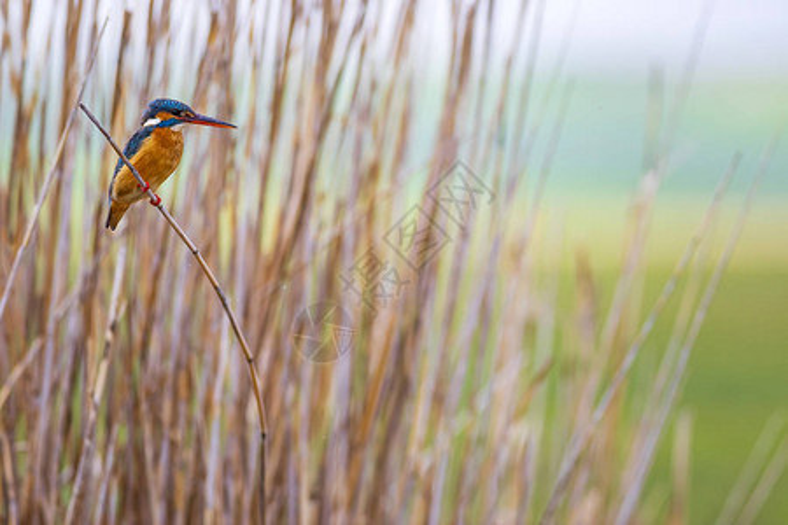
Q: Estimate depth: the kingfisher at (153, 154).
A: About 147.6 cm.
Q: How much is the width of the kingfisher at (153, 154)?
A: About 4.8 cm.
